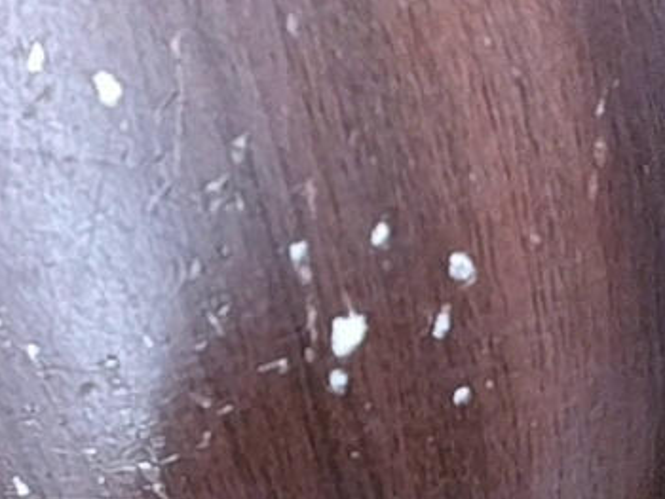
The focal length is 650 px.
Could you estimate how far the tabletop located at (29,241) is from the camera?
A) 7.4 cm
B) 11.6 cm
A) 7.4 cm
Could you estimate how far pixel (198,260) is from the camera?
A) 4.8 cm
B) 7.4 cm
B) 7.4 cm
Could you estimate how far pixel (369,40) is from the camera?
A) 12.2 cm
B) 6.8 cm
B) 6.8 cm
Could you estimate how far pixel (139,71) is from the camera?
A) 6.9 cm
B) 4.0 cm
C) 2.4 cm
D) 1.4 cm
A) 6.9 cm
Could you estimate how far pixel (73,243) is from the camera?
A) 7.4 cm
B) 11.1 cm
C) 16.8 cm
A) 7.4 cm
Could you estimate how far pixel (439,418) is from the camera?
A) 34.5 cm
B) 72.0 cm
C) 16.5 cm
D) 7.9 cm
D) 7.9 cm
